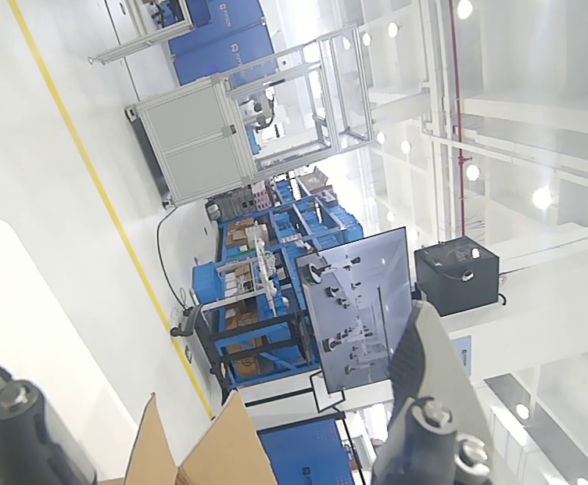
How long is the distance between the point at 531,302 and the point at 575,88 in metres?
2.433

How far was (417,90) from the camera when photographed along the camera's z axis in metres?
6.074

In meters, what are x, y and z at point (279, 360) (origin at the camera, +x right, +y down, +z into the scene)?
(-0.129, 1.123, 3.520)

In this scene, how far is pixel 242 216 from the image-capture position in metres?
6.296

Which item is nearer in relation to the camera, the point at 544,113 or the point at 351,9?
the point at 544,113

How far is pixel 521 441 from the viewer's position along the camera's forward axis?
16.632 ft

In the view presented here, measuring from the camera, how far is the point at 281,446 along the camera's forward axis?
12.323 ft

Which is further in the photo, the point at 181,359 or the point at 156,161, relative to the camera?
the point at 156,161

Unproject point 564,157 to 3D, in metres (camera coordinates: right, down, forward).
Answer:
(3.057, -0.948, 4.768)

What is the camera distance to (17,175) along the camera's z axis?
1429 mm

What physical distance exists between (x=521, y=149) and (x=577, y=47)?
1.156 metres

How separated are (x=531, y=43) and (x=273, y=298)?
4.198m

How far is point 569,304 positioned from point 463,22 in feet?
12.508

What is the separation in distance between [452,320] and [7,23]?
13.774ft

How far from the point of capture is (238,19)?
5967 mm

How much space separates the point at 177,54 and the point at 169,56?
0.488ft

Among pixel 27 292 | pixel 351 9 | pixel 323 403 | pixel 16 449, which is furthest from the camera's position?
pixel 351 9

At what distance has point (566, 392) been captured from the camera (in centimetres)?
489.8

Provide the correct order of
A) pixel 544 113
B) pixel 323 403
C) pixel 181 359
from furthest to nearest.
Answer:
pixel 544 113, pixel 323 403, pixel 181 359

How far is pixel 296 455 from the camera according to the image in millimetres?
3630

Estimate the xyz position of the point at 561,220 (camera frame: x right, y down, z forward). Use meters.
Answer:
(3.212, -0.246, 5.009)

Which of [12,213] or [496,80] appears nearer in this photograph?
[12,213]

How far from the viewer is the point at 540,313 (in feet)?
12.862
